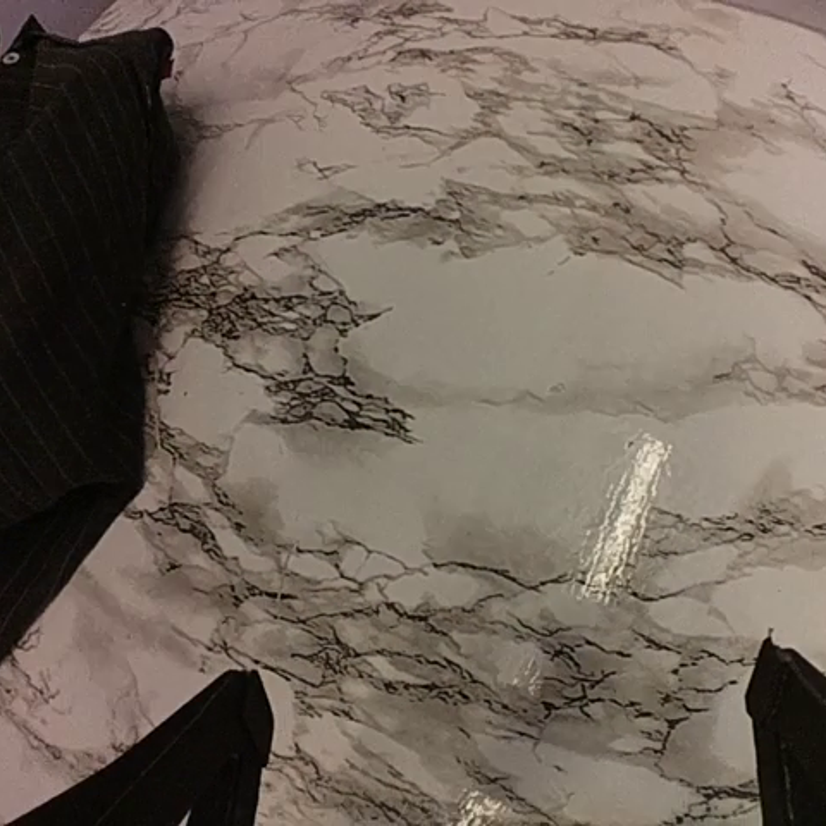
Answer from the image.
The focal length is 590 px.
In which lateral direction, left or right, does the pinstriped cloth at (64, 141) sit relative to the gripper?
left
Gripper vs the pinstriped cloth at (64, 141) in the camera picture: move up or move down to point straight at it?
up
How far ahead along the tool axis is the pinstriped cloth at (64, 141) from the TCP? (Unit: inches) Number only.
6.5
